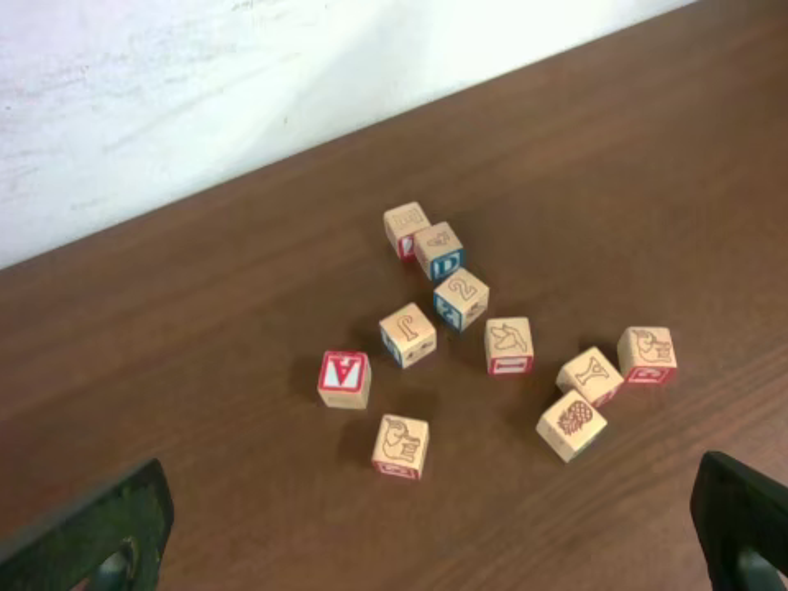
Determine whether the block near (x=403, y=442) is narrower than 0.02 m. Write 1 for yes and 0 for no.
0

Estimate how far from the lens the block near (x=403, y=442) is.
Approximately 0.337 m.

